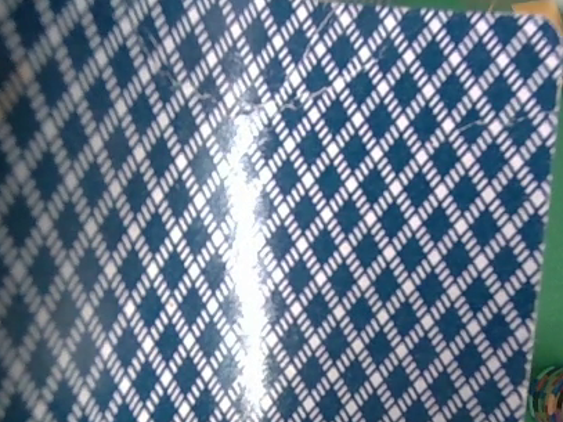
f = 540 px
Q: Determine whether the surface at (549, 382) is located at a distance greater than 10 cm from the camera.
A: yes
